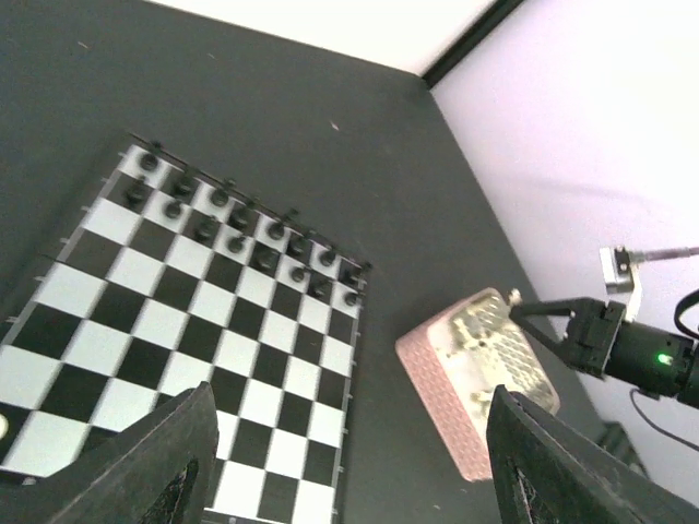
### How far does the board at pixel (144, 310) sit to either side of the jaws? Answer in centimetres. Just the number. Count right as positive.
-15.8

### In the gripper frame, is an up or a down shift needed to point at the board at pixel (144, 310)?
down

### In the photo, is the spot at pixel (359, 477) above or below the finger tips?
below

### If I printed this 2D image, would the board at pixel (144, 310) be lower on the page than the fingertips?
no

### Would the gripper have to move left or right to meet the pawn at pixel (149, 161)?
left

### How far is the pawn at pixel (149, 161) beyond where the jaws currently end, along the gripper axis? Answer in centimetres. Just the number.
29.4

